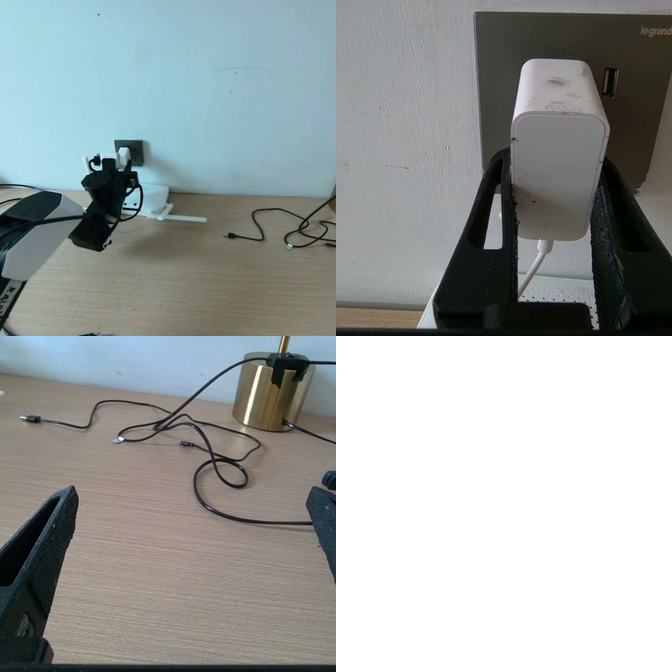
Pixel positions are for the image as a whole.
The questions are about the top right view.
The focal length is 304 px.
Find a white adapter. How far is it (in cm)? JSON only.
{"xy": [558, 154], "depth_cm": 10.0}
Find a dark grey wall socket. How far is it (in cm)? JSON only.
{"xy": [644, 93], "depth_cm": 14.1}
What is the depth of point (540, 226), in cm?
11.8
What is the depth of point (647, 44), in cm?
13.0
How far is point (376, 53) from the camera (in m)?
0.146
